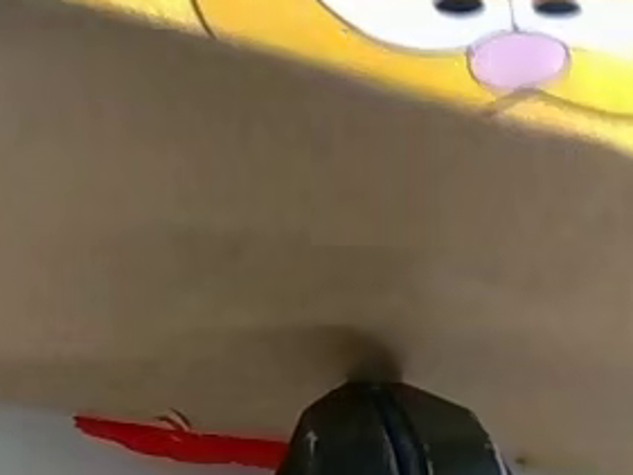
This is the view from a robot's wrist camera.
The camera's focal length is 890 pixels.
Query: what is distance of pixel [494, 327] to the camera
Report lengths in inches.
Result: Roughly 3.5in.
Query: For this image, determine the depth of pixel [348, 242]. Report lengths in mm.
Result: It's about 77mm away.
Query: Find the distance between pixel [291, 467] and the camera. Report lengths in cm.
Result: 7.3cm, roughly.
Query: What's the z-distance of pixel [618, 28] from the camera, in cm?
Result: Estimated at 11.3cm.
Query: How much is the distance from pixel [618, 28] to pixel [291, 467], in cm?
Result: Somewhere around 7.1cm.
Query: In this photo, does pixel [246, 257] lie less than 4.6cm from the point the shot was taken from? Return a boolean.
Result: False
